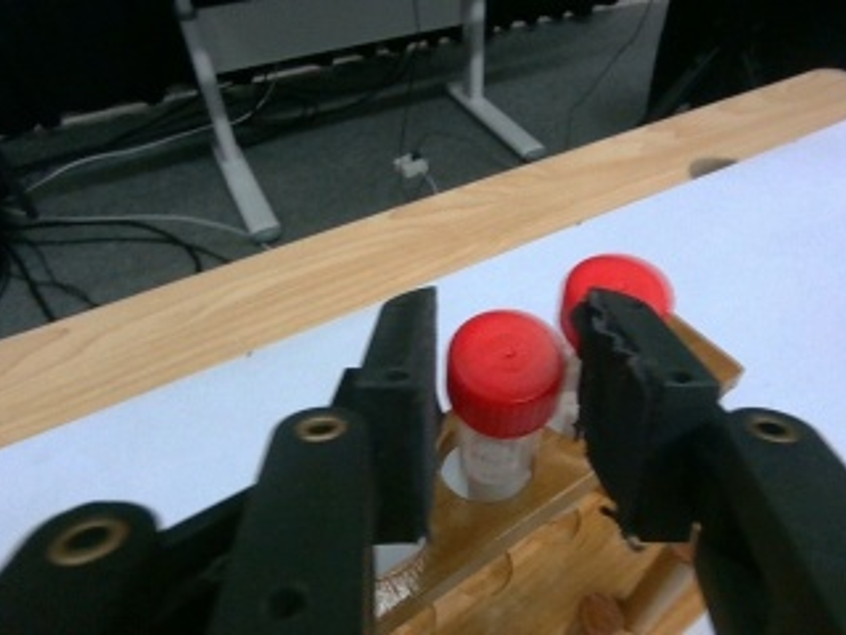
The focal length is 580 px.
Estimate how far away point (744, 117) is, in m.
0.48
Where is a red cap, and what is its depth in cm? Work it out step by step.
Pixel: (506, 371)
Opposite edges: (506, 310), (506, 437)
Size in pixels = 437 - 310 = 127 px
Physical size: about 1.9 cm
Distance = focal length * physical size / size in pixels = 580 * 1.9 / 127 = 8.7 cm
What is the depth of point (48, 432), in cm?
24.8
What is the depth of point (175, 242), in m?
1.34
